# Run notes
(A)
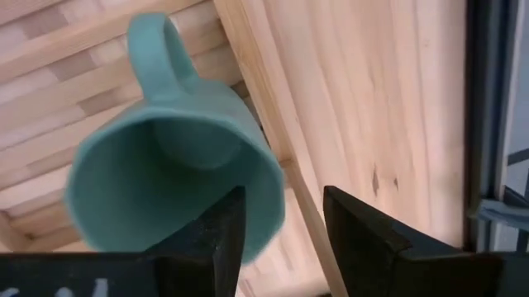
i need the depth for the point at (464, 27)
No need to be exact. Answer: 187 millimeters.
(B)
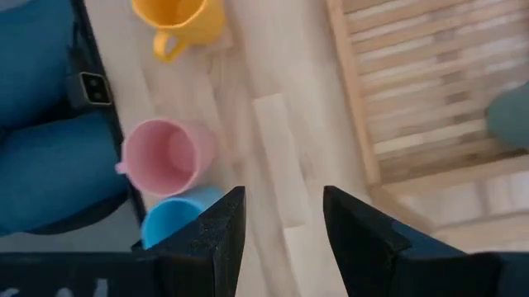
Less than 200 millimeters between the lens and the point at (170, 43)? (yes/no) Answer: No.
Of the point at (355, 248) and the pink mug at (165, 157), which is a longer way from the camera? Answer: The pink mug at (165, 157).
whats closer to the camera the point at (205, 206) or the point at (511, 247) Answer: The point at (205, 206).
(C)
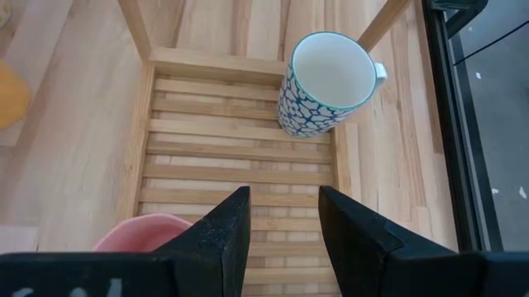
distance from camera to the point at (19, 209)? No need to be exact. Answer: 263 millimeters.
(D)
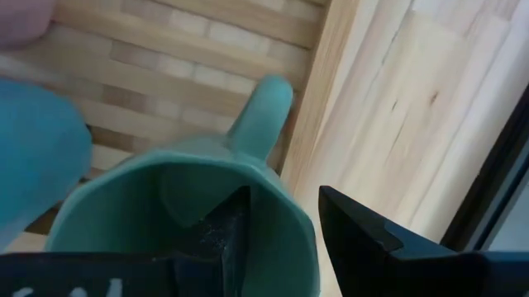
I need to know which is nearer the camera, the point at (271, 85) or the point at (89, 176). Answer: The point at (271, 85).
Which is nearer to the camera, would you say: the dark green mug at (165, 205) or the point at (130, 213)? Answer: The point at (130, 213).
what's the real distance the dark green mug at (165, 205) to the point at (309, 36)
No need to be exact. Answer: 134 millimeters.
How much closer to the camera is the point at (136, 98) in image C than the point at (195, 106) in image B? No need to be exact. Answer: 71 millimeters.
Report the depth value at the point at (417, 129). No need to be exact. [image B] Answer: 347 millimeters.
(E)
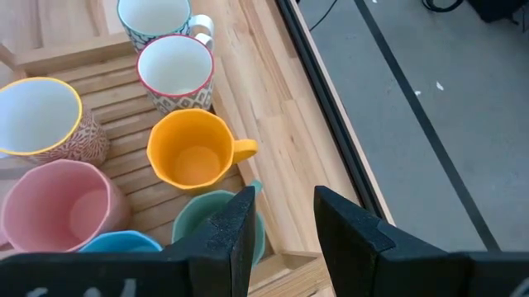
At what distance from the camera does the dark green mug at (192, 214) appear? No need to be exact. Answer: 272 millimeters.
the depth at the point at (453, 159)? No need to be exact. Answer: 1441 millimeters.
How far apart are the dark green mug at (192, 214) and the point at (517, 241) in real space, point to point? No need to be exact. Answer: 1770 millimeters.
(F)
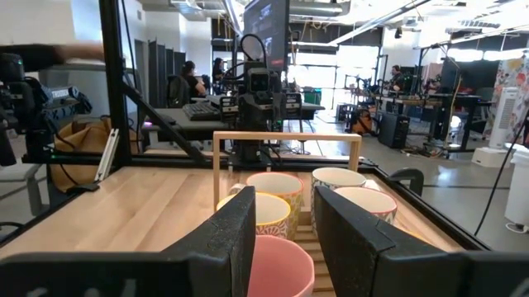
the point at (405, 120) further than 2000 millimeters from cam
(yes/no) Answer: Yes.
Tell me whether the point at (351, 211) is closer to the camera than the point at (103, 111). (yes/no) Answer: Yes.
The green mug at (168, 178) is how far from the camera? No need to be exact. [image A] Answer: 179 millimeters.
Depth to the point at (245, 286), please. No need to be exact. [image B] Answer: 396 millimeters.
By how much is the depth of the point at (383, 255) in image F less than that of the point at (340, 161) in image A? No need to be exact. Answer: 171 millimeters.
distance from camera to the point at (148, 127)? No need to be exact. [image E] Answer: 382 millimeters.
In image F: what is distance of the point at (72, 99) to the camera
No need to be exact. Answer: 864 millimeters.
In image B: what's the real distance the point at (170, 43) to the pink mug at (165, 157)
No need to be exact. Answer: 153 millimeters.
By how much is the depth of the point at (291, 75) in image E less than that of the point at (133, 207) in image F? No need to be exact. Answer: 73 millimeters.
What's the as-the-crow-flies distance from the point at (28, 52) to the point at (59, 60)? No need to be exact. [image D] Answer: 16 millimeters.
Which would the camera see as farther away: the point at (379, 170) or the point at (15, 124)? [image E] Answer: The point at (379, 170).
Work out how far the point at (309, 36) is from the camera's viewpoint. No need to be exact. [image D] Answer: 167 millimeters.
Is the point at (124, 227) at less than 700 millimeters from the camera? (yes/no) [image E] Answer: Yes.
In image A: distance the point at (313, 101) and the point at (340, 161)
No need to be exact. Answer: 60 millimeters.
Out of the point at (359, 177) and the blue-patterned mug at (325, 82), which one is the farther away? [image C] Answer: The point at (359, 177).
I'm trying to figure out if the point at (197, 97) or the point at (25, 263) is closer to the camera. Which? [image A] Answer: The point at (25, 263).
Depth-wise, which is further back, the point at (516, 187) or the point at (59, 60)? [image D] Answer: The point at (516, 187).
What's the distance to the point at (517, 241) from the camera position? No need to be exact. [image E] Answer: 1337 millimeters.
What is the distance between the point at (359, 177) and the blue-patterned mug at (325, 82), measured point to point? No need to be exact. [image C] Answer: 150 millimeters.
